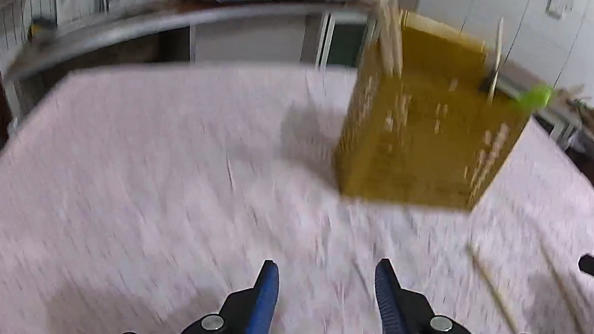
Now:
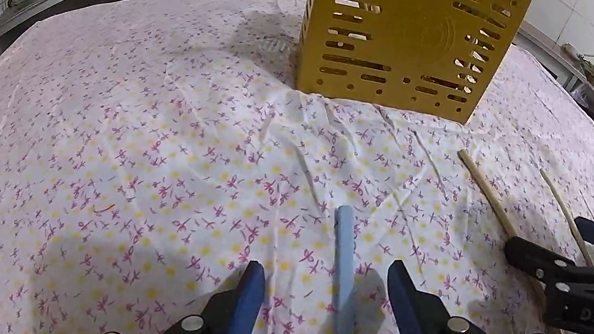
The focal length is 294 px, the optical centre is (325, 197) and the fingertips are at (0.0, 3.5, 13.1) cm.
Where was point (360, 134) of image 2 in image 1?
[393, 240]
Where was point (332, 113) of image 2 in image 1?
[372, 221]
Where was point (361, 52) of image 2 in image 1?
[395, 168]
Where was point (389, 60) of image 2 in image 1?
[415, 171]
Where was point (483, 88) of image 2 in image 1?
[487, 183]
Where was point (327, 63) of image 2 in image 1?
[368, 175]
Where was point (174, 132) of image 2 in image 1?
[256, 240]
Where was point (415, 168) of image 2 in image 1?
[433, 261]
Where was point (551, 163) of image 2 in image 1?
[541, 234]
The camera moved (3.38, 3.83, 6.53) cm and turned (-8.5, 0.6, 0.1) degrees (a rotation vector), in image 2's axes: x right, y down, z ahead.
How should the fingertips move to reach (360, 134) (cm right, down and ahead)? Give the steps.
Match in image 1: (393, 240)
Lens distortion: small
Corrected for the turn = (393, 240) rotated by (8.5, -0.6, -0.1) degrees = (389, 196)
Shift in y = 196 - 134 = 62 px
Pixels from centre = 196 - 197 = -1 px
Depth = (focal length · move down - pixels from centre · move ahead) / shift = (294 · 3.83 - (-1) · 6.53) / 62 = (1126.02 - (-6.53)) / 62 = 1132.55 / 62 = 18.3 cm
Right of the camera = (x - centre x) · depth / focal length = (360 - 325) · 18.3 / 294 = 2.2 cm
Down from the camera = (y - centre y) · depth / focal length = (134 - 197) · 18.3 / 294 = -3.9 cm
From the fingertips = (right, down, depth) - fingertips = (2.2, -3.9, 18.3) - (0.0, 3.5, 13.1) = (2.2, -7.4, 5.2) cm
Is that point where the fingertips would close? no
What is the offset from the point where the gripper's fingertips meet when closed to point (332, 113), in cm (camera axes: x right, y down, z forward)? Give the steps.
Match in image 1: (372, 221)
Lens distortion: small
Corrected for the turn = (372, 221) rotated by (8.5, -0.6, -0.1) degrees = (369, 177)
Shift in y = 177 - 113 = 64 px
Pixels from centre = 177 - 197 = -20 px
Depth = (focal length · move down - pixels from centre · move ahead) / shift = (294 · 3.83 - (-20) · 6.53) / 64 = (1126.02 - (-130.6)) / 64 = 1256.62 / 64 = 19.6 cm
Right of the camera ≈ 0.5 cm
Down from the camera ≈ -5.8 cm
From the fingertips = (right, down, depth) - fingertips = (0.5, -5.8, 19.6) - (0.0, 3.5, 13.1) = (0.5, -9.3, 6.5) cm
Is that point where the fingertips would close? no
